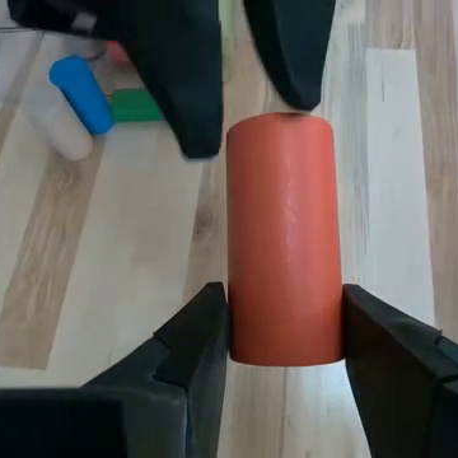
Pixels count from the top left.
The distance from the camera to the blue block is 300 millimeters.
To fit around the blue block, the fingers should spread 25 millimeters.
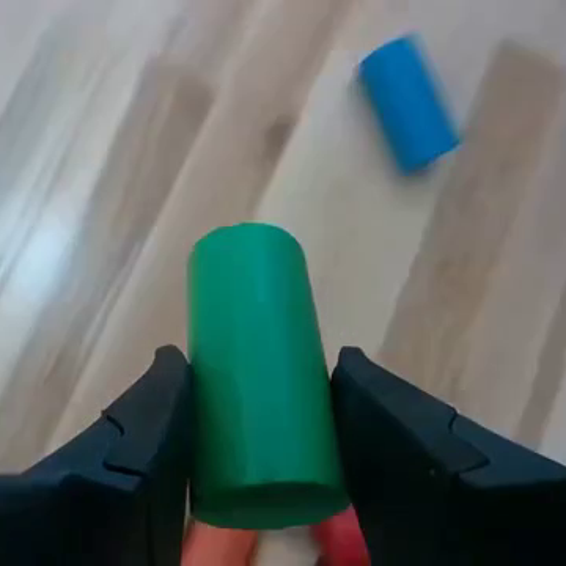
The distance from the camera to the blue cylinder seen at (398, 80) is 249 millimeters.
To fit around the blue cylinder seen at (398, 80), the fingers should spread 31 millimeters.
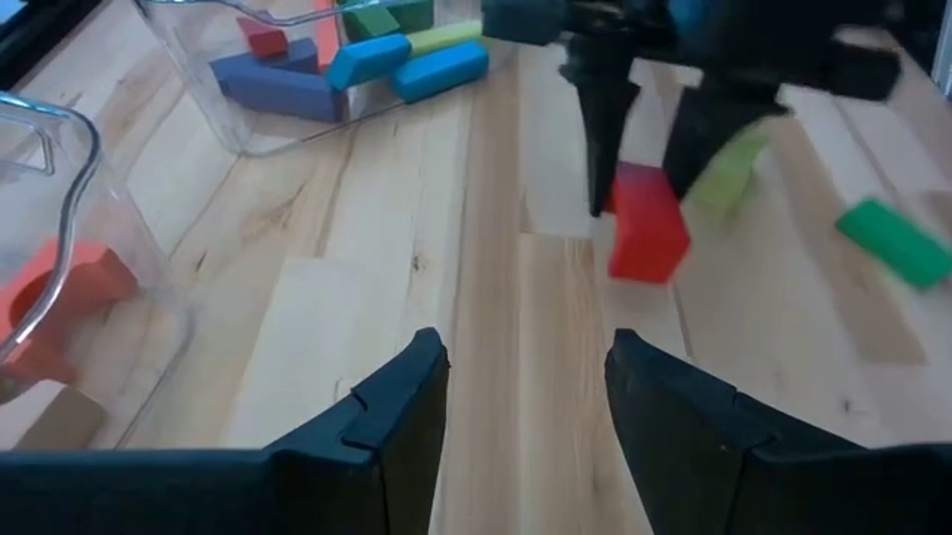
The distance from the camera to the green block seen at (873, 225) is 293 millimeters.
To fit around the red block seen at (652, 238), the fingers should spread 30 millimeters.
